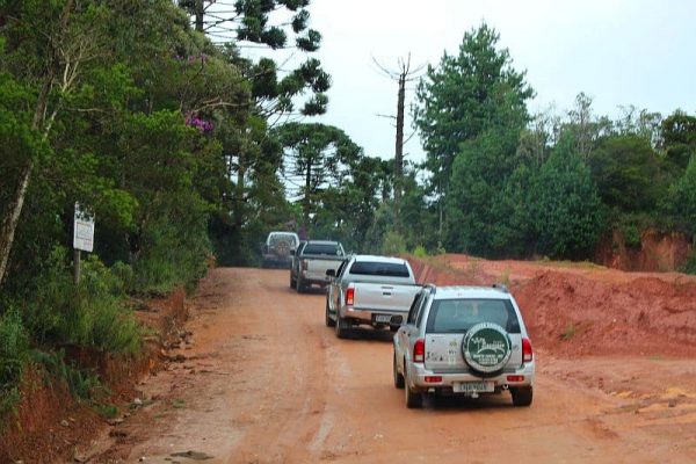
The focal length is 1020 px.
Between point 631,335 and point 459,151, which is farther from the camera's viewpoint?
point 459,151

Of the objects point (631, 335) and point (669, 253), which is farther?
point (669, 253)

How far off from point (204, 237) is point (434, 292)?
23201 millimetres

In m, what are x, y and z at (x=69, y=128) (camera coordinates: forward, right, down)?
(12.96, -3.53, -1.31)

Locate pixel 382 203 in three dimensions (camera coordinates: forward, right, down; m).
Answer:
(59.00, 1.97, -1.64)

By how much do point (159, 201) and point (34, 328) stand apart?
10681 millimetres

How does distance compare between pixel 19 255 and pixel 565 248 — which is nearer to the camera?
pixel 19 255

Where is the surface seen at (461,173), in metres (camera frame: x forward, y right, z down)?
(47.84, 5.28, -2.74)

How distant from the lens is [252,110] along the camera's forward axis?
131 feet

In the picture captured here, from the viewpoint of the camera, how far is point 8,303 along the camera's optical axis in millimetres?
13562

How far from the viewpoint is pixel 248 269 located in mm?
48562

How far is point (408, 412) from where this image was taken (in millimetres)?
13344

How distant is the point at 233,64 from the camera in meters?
33.0

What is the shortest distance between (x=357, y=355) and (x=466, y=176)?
28.1 meters

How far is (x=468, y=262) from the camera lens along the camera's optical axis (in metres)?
36.6

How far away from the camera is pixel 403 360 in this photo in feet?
47.6

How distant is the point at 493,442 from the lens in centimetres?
1108

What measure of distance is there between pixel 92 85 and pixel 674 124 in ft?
155

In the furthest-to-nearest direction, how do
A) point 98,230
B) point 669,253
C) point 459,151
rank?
point 459,151, point 669,253, point 98,230

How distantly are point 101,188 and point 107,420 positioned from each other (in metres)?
3.03

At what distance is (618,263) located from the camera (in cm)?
4497

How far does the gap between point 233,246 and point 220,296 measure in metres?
26.0

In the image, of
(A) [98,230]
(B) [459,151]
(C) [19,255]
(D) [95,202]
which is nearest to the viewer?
(D) [95,202]
